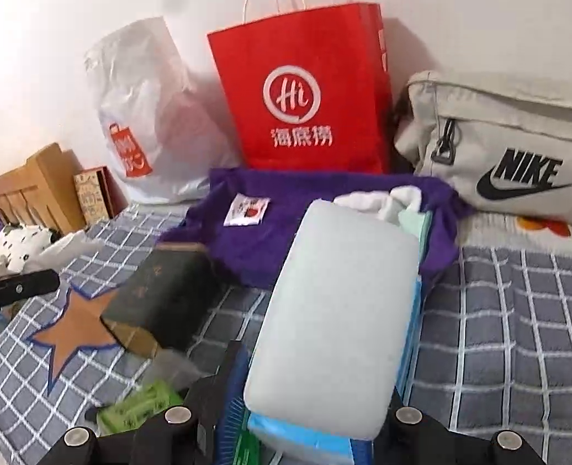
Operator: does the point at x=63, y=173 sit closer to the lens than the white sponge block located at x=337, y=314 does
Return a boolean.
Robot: false
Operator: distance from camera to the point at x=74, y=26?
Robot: around 0.619 metres
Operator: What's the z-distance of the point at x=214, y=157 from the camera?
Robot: around 0.548 metres
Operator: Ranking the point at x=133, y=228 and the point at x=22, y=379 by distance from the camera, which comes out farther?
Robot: the point at x=133, y=228
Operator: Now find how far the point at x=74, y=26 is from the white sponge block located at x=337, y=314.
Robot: around 0.948 metres
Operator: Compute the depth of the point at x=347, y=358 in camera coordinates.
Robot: around 0.070 metres
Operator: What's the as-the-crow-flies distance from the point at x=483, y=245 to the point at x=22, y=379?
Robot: around 0.607 metres
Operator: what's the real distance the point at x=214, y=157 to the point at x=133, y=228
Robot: around 0.187 metres
